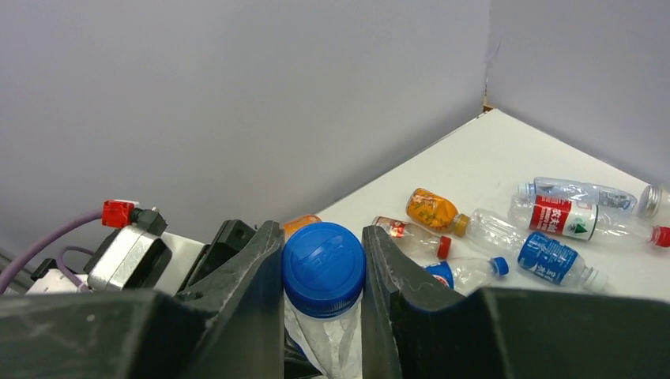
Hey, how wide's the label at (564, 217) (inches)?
Looks like 2.3 in.
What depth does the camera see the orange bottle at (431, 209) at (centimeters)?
I'd estimate 65.7 cm.
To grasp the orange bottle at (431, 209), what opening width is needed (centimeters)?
About 8.8 cm.
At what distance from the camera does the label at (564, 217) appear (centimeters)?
Looks like 56.9 cm.
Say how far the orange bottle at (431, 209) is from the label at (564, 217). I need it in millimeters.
218 mm
